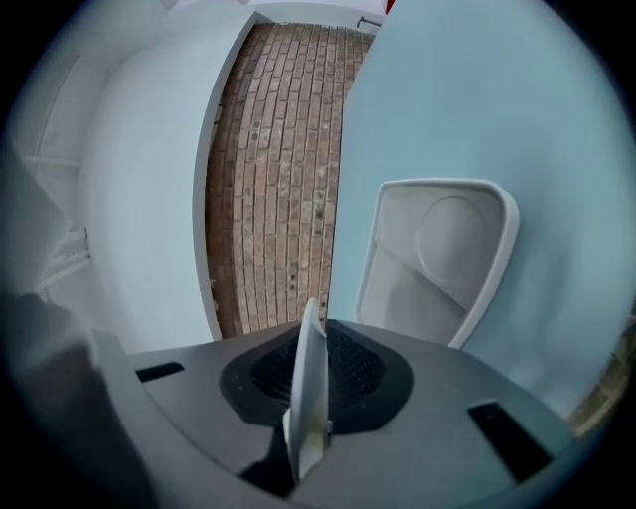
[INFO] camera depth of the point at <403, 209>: 220 millimeters
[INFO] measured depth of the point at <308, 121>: 683 millimeters
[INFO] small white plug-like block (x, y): no small white plug-like block in view
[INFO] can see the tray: yep
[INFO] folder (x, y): no folder in this image
